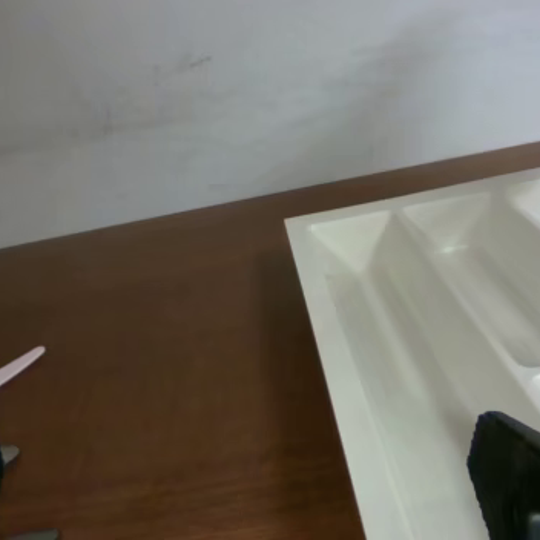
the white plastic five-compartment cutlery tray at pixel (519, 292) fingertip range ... 13 in
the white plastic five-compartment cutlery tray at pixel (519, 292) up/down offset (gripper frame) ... 4 in down
